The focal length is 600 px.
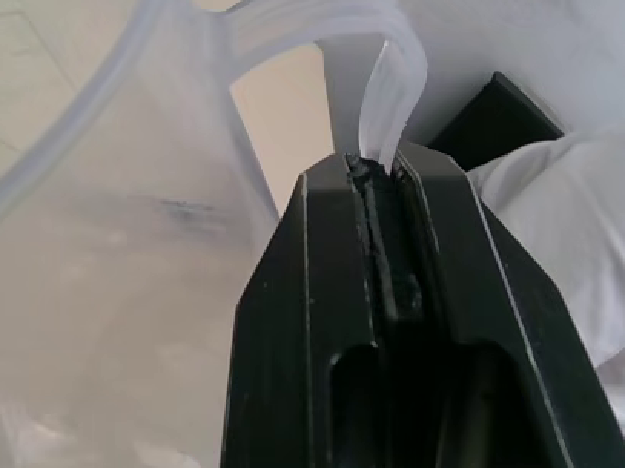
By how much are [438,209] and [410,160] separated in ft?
0.037

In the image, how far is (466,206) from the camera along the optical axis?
7.0 centimetres

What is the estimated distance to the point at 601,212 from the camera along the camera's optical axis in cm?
57.3

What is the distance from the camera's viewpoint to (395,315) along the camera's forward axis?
0.203 feet

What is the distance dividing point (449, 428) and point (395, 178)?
3.1 cm

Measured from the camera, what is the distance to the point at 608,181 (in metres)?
0.580

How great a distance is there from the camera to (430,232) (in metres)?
0.066

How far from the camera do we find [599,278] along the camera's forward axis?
575 mm

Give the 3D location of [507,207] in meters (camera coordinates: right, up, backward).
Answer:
(0.205, 0.028, -0.626)

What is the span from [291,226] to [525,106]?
0.854m

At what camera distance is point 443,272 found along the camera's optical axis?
0.062 m

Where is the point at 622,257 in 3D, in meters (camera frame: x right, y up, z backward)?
(0.294, -0.022, -0.565)

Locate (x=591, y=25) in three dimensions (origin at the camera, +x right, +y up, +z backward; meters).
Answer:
(0.379, 0.283, -0.784)

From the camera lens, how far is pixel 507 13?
0.767 m

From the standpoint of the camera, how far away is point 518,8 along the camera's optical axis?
762 mm

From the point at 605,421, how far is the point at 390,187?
0.117 ft
